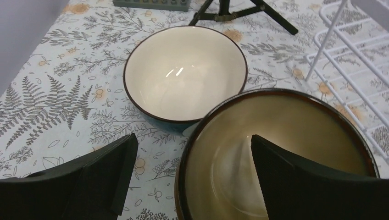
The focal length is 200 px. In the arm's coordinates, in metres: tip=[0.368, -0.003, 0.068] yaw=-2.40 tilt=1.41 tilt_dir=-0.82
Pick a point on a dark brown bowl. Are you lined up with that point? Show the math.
Dark brown bowl: at (303, 128)
Where the gripper would land if lowered vertically: (194, 160)
Error right in the image ~ 0.074 m
Error up in the image ~ -0.002 m
Image right, in the arm's axes = (cos(yaw), sin(yaw)) = (cos(-2.40), sin(-2.40)) = (-0.737, -0.675)
Image up, in the arm's axes = (-sin(yaw), cos(yaw)) = (0.675, -0.737)
Move = error right * image right + error up * image up = 0.074 * (-0.737, -0.675) + (-0.002) * (0.675, -0.737) = (-0.056, -0.048) m
Target = tip + move = (0.368, -0.003) + (-0.056, -0.048) = (0.312, -0.051) m
Distance to move = sqrt((-0.056)**2 + (-0.048)**2) = 0.074 m
Lined up (within 0.02 m)? 0.074 >= 0.02, so no
